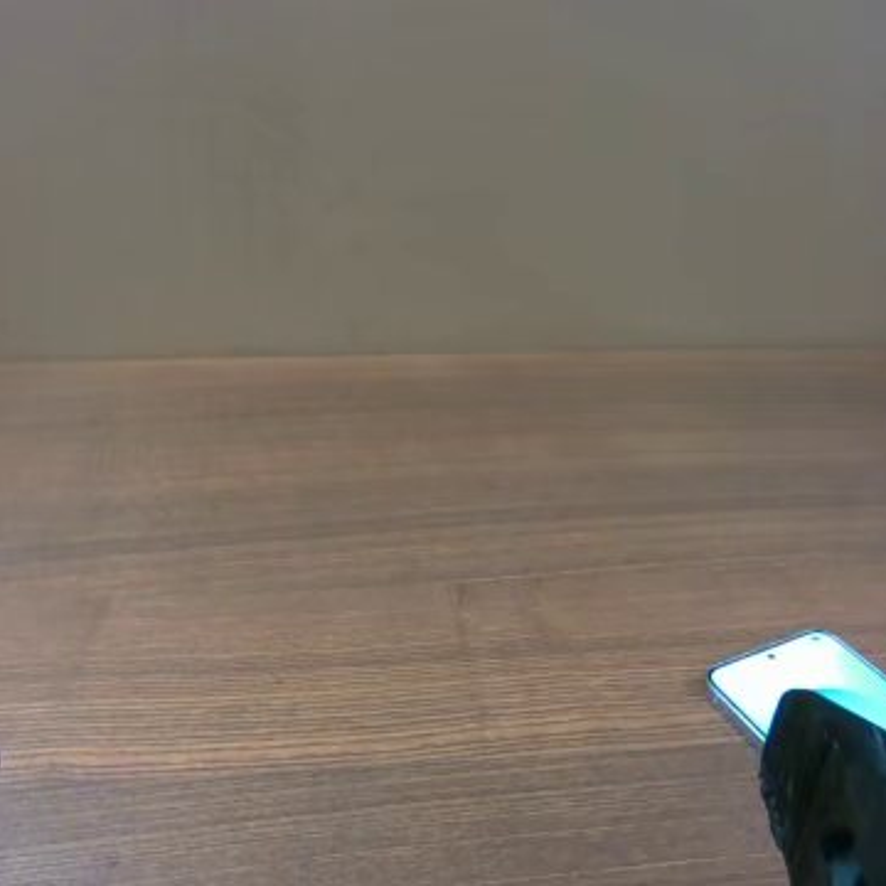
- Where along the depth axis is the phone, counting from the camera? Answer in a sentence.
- The range from the camera to the phone is 0.332 metres.
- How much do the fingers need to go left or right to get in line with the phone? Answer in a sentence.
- Measured left/right from the fingertips, the phone sits 0.176 metres to the right.
